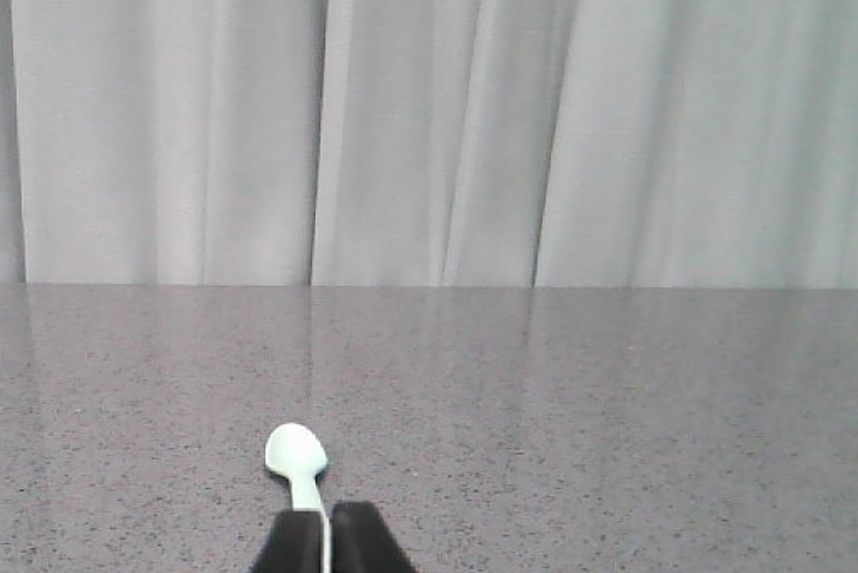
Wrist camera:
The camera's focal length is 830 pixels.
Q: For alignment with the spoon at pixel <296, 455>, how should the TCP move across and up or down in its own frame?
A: 0.008 m to the left; 0.134 m down
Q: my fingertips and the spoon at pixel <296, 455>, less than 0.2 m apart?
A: No
